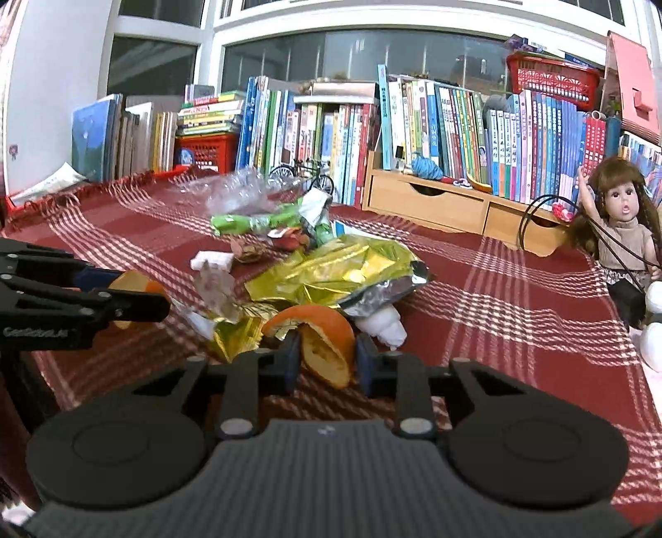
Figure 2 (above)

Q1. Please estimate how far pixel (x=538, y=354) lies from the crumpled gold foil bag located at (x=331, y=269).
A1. 20.1 centimetres

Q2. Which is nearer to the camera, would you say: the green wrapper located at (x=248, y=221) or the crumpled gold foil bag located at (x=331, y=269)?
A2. the crumpled gold foil bag

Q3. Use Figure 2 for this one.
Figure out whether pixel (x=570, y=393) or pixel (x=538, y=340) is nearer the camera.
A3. pixel (x=570, y=393)

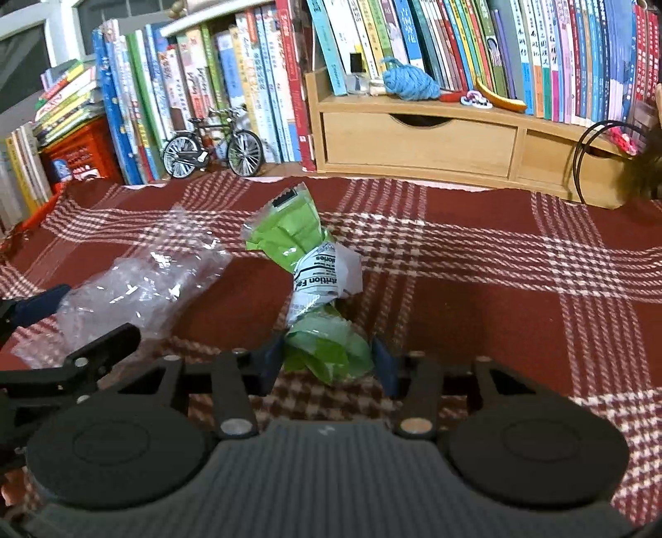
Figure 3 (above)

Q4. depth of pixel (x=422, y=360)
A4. 8.9 centimetres

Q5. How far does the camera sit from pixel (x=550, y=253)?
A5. 21.9 centimetres

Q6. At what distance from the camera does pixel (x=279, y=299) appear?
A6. 21.6 centimetres

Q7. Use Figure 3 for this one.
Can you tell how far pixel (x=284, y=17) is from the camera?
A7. 27.0 centimetres

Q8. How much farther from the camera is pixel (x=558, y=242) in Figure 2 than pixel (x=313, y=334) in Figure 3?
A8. 33.1 centimetres

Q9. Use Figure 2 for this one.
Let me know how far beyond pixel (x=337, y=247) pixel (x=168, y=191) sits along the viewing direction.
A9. 32.3 centimetres

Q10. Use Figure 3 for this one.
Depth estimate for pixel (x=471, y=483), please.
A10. 3.9 centimetres

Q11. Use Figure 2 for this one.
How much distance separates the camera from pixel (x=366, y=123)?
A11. 59.1 centimetres

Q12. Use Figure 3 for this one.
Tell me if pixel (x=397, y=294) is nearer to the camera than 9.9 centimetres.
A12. no

